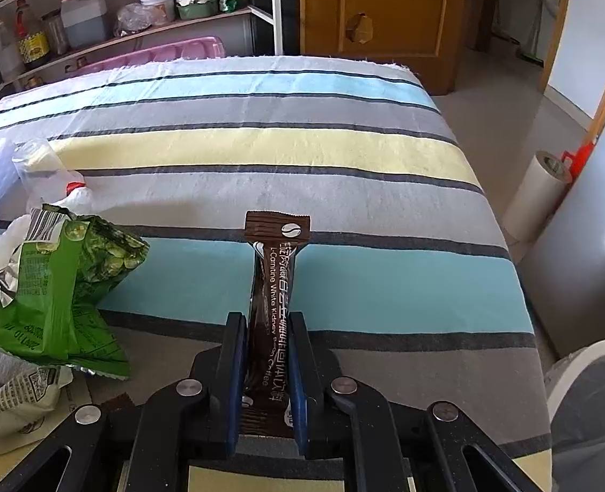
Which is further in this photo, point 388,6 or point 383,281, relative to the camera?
point 388,6

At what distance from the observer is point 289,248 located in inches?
5.16

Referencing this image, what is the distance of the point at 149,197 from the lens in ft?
0.578

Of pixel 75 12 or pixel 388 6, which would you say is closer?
pixel 75 12

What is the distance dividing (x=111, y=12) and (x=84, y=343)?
129.6 centimetres

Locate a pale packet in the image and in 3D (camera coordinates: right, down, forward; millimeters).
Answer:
(12, 407), at (-115, 68, 83)

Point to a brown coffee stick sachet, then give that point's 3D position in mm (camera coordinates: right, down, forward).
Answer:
(275, 256), at (-11, 4, 131)

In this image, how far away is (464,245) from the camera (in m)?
0.162

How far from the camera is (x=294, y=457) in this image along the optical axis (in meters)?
0.099

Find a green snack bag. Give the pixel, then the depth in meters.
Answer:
[70, 278], 0.096 meters

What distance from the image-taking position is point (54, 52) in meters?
0.789

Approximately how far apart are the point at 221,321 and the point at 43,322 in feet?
0.236

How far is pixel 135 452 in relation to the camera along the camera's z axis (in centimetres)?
5.1

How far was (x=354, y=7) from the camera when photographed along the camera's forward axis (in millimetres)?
946

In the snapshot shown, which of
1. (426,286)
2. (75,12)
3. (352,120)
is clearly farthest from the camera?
(75,12)

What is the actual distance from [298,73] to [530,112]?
1.903 m

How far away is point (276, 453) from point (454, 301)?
10.1cm

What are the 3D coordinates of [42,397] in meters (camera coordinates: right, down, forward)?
(-0.102, 0.063, 0.091)

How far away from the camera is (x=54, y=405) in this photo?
9.3cm

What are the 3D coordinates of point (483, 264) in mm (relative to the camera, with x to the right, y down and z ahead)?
(95, 10, 155)
